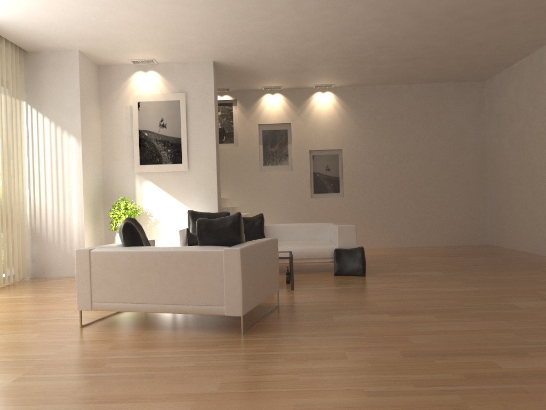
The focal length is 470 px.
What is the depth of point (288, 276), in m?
6.524
